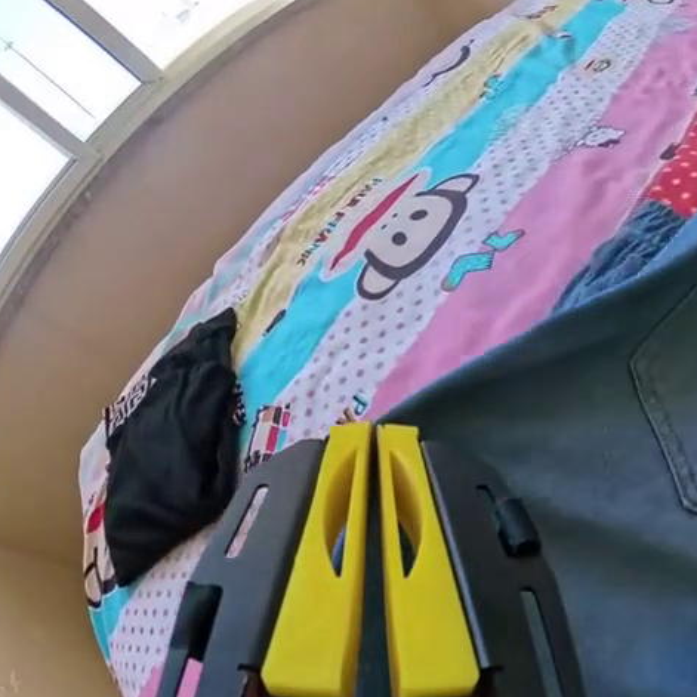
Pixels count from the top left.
> is the surface at (85, 401) nearer to camera compared to the surface at (203, 515)
Answer yes or no.
No.
> Given 500mm, is the surface at (128, 184) nearer the camera than that? Answer yes or no.
No.
> Report the depth value at the surface at (546, 116).
It's roughly 465mm from the lens.
> So how far away from us is the surface at (154, 508) in this picture?
That's 385mm.
> What's the camera depth reading for the surface at (43, 650)?
About 775mm from the camera.
> Checking: how far is the surface at (238, 329) from my camera right now?
Around 556mm.
